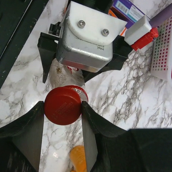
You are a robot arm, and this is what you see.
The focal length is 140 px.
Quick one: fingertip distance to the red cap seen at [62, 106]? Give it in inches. approx. 0.5 in
